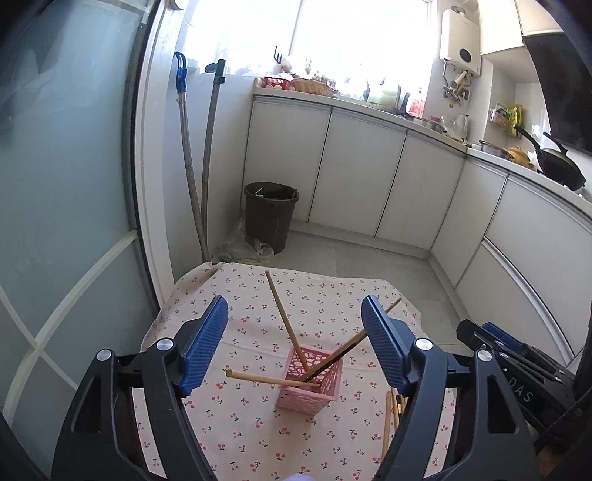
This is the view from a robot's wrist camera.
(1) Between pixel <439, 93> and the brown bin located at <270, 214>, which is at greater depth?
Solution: pixel <439, 93>
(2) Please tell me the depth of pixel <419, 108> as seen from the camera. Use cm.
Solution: about 133.5 centimetres
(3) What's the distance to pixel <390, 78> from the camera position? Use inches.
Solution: about 44.1 inches
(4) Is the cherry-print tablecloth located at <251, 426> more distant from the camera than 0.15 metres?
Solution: yes
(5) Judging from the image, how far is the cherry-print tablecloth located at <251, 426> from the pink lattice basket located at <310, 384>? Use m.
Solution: about 0.119 metres
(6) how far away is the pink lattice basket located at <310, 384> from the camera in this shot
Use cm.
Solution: about 28.3 centimetres
